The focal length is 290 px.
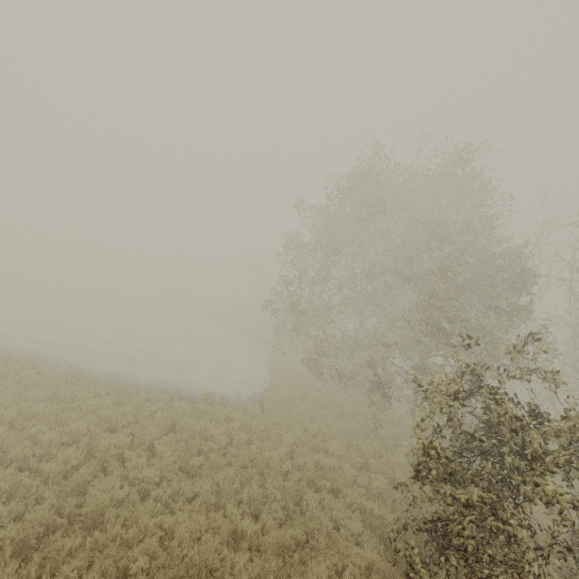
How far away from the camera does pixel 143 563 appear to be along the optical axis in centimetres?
531

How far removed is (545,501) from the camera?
460 cm

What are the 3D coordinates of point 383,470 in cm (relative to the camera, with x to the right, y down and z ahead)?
(340, 658, 1051)

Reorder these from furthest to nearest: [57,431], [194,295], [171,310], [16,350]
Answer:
[194,295], [171,310], [16,350], [57,431]

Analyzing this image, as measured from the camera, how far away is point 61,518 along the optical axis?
6082 millimetres

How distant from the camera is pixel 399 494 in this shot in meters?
9.84

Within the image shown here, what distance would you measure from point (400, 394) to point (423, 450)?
1032 cm

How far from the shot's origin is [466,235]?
1473cm

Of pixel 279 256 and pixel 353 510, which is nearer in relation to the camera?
pixel 353 510

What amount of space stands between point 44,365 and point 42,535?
8.80m

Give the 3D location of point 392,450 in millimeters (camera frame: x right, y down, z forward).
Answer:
(4481, 7007, 12633)

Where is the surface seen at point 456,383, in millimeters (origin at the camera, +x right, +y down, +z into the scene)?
(3372, 1891, 5848)

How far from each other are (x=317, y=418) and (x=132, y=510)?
8946 mm

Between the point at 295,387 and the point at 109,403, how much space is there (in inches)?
430

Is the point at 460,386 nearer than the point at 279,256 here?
Yes

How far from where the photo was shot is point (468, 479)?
565 cm

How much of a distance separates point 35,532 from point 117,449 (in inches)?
118

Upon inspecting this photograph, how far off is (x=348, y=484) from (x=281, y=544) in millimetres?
3521

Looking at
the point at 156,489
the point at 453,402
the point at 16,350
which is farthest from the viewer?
the point at 16,350

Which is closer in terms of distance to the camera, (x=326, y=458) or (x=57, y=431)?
(x=57, y=431)
